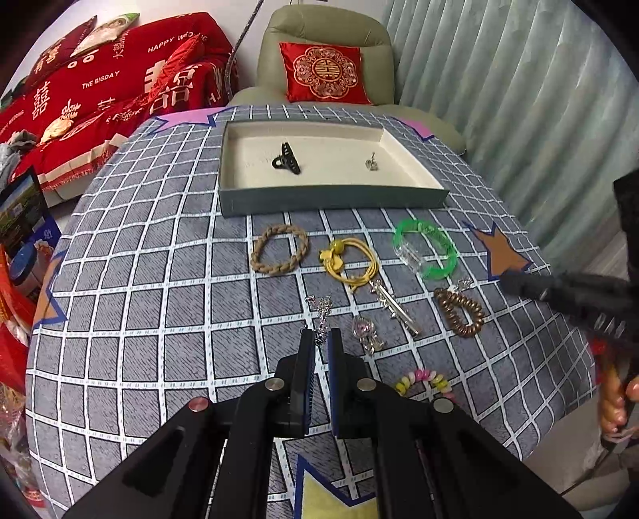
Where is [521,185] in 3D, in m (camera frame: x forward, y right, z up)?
(0.649, 0.741, 0.328)

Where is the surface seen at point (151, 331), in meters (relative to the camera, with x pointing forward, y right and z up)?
(0.156, -0.134, -0.046)

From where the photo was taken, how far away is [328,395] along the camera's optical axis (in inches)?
6.17

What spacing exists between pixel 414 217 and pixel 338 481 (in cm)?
29.2

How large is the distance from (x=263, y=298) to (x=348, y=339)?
2.95 inches

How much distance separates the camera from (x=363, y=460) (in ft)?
0.427

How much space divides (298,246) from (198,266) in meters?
0.095

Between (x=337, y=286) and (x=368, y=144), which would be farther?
(x=368, y=144)

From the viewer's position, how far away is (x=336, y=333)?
115 mm

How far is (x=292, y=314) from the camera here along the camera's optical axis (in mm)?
189

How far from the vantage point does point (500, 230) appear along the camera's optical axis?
33.9 centimetres

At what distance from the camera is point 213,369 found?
0.500ft

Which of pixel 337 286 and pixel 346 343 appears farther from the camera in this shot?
pixel 337 286

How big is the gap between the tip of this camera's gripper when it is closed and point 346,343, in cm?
5.9

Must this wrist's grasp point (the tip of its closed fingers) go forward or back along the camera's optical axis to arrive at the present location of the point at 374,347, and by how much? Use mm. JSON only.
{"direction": "forward", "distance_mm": 52}

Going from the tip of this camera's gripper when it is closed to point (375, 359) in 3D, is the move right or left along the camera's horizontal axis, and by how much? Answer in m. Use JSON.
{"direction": "right", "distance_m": 0.041}

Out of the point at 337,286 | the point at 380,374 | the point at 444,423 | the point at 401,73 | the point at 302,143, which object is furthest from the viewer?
the point at 401,73

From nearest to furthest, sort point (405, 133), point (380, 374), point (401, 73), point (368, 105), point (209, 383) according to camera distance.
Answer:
point (209, 383)
point (380, 374)
point (405, 133)
point (368, 105)
point (401, 73)

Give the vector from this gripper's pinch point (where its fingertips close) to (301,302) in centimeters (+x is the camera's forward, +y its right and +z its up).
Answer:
(6.6, -1.6, 1.1)

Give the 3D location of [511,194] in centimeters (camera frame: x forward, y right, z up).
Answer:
(71.1, 73.3, 30.5)

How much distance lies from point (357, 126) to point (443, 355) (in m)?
0.398

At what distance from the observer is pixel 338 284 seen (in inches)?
8.39

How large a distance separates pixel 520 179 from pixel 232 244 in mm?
991

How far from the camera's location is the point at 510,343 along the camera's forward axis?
20.4 cm

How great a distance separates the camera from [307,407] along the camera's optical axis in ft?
0.244

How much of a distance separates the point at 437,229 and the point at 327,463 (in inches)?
10.72

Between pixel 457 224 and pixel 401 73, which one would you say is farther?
pixel 401 73
